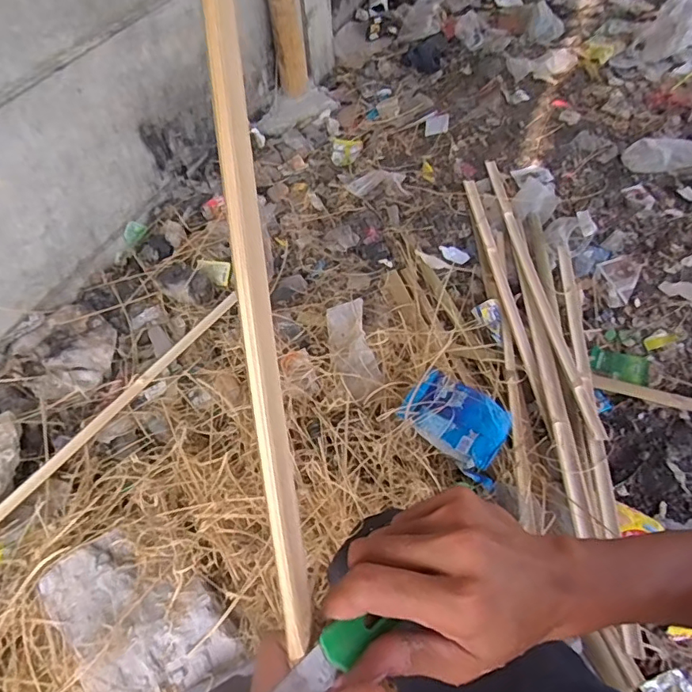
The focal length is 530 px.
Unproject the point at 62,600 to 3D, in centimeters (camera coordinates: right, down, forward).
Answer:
(-41.7, 37.4, 78.0)

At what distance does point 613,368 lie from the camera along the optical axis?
1.064 metres

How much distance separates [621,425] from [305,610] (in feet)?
3.045

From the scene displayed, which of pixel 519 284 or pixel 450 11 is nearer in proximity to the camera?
pixel 519 284

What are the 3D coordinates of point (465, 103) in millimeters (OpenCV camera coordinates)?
(369, -750, 1625)

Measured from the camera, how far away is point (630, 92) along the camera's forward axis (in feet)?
5.099

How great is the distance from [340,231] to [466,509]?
1160 mm

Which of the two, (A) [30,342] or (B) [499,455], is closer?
(B) [499,455]

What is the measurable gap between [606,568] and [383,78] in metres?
1.808

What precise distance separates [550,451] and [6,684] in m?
0.899

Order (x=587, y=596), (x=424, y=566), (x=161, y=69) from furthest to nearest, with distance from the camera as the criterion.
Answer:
1. (x=161, y=69)
2. (x=587, y=596)
3. (x=424, y=566)

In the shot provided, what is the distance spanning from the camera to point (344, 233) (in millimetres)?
1368

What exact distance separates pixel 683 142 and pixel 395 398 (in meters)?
1.109

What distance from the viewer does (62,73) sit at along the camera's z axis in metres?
1.067

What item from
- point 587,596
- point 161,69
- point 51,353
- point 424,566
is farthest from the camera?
point 161,69

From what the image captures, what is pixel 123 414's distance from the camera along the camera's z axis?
105.0 cm

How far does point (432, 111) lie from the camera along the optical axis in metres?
1.647

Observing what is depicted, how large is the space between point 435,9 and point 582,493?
1.857 metres

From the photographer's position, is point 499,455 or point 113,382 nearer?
point 499,455

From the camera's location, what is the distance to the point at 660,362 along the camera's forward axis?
106.3 centimetres

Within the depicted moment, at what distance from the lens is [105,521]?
0.865 metres

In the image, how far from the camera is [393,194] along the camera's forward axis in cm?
144.9

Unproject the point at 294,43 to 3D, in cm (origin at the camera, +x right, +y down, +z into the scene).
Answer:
(-15.6, -91.4, 159.8)
